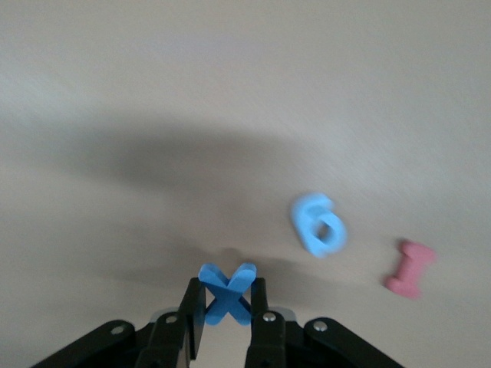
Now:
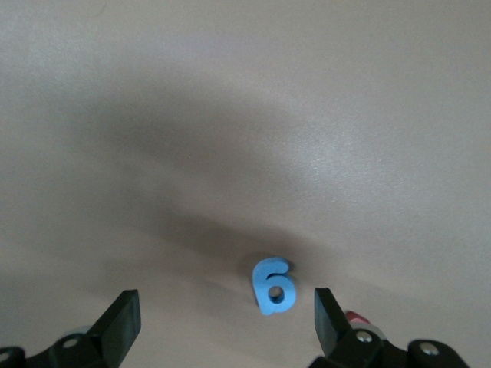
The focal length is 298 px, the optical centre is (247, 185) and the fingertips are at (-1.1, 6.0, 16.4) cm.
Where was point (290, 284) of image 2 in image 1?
[337, 219]
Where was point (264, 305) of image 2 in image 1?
[314, 246]
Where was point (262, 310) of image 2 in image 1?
[314, 253]
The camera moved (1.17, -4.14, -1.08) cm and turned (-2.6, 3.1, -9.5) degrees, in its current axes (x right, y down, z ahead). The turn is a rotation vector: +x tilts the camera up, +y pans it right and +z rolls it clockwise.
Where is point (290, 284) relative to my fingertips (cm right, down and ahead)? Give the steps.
Match in image 1: (337, 219)
Lens distortion: small
With the camera's turn undone = (337, 219) rotated by (2.6, -3.1, 9.5) degrees = (314, 218)
Shift in y = 218 - 284 = -66 px
Pixels from centre = 218 - 185 = 33 px
Depth = (focal length * move down - pixels from centre * move ahead) / shift = (298 * (-4.14) - 33 * (-1.08)) / (-66) = (-1233.72 - (-35.64)) / (-66) = -1198.08 / (-66) = 18.2 cm
Right of the camera = (x - centre x) * depth / focal length = (290 - 247) * 18.2 / 298 = 2.6 cm
Down from the camera = (y - centre y) * depth / focal length = (284 - 185) * 18.2 / 298 = 6.0 cm
From the fingertips = (right, down, depth) - fingertips = (2.6, 6.0, 18.2) - (-1.1, 6.0, 16.4) = (3.7, 0.0, 1.8) cm
Is that point where the fingertips would close? no
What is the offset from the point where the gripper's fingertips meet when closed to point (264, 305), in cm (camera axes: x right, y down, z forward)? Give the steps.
Match in image 1: (314, 246)
Lens distortion: small
With the camera's turn undone = (314, 246) rotated by (2.6, -3.1, 9.5) degrees = (287, 240)
Shift in y = 240 - 305 = -65 px
Pixels from centre = 240 - 185 = 55 px
Depth = (focal length * move down - pixels from centre * move ahead) / shift = (298 * (-4.14) - 55 * (-1.08)) / (-65) = (-1233.72 - (-59.4)) / (-65) = -1174.32 / (-65) = 18.1 cm
Right of the camera = (x - centre x) * depth / focal length = (264 - 247) * 18.1 / 298 = 1.0 cm
Down from the camera = (y - centre y) * depth / focal length = (305 - 185) * 18.1 / 298 = 7.3 cm
From the fingertips = (right, down, depth) - fingertips = (1.0, 7.3, 18.1) - (-1.1, 6.0, 16.4) = (2.1, 1.3, 1.7) cm
Is that point where the fingertips would close? maybe
